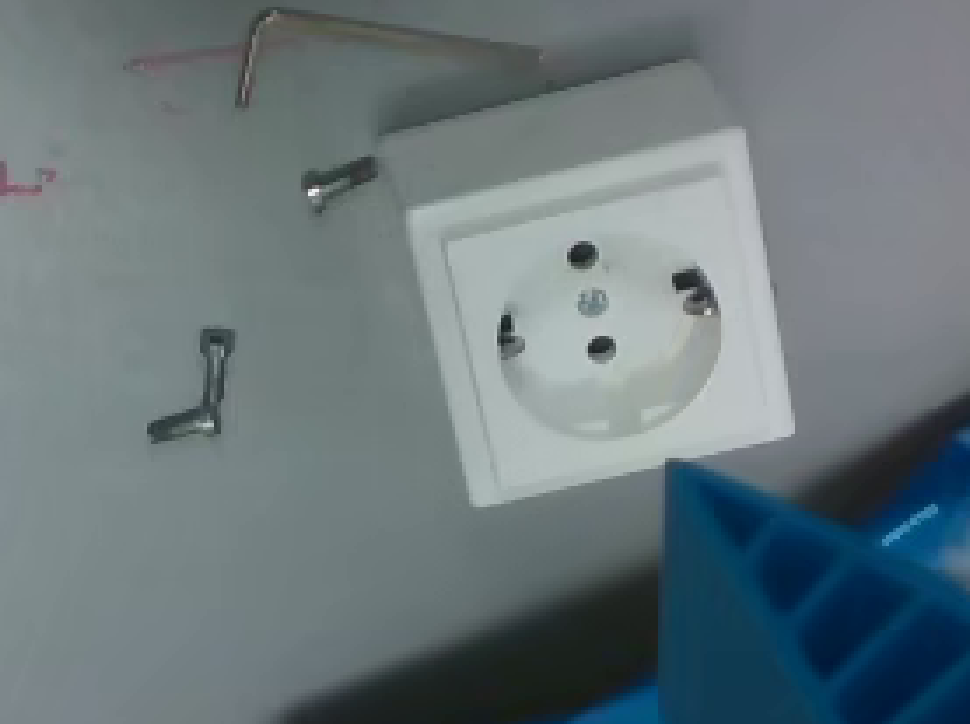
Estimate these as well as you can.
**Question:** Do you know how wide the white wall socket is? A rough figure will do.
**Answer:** approximately 6 centimeters

